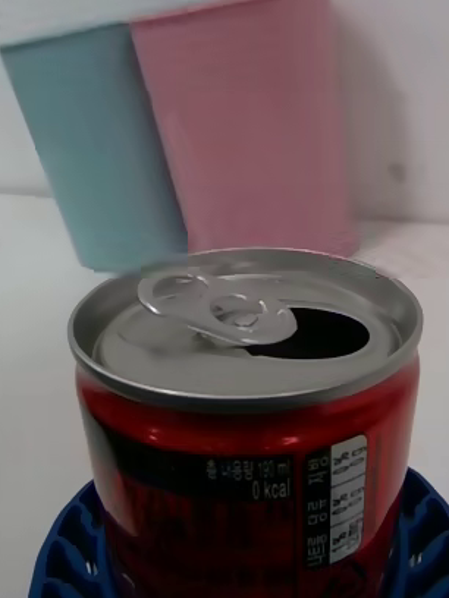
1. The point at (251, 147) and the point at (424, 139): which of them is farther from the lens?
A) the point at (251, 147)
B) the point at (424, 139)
B) the point at (424, 139)
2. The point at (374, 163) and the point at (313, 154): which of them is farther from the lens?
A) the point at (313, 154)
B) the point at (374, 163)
B) the point at (374, 163)
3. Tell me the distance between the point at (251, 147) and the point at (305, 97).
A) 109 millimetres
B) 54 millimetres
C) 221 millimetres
B) 54 millimetres
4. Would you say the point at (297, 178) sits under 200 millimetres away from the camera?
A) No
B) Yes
A) No
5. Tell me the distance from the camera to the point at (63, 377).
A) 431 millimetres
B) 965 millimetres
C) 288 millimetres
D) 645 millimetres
A) 431 millimetres
